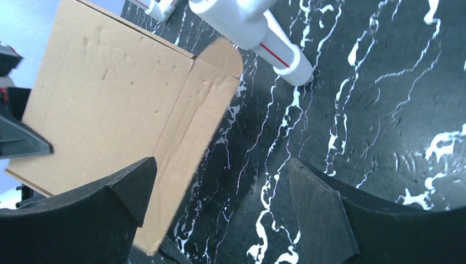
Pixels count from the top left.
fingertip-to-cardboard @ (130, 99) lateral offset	Left by 10.2 centimeters.
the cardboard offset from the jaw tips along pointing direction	11.3 centimeters.
